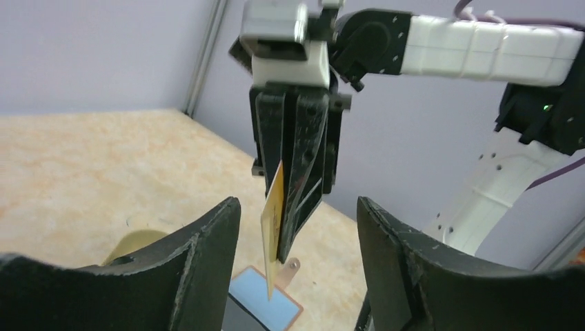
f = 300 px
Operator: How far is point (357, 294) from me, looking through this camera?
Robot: approximately 51cm
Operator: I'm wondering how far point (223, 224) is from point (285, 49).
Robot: approximately 13cm
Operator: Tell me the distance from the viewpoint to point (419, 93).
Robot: approximately 69cm
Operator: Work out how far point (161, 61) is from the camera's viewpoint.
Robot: approximately 78cm
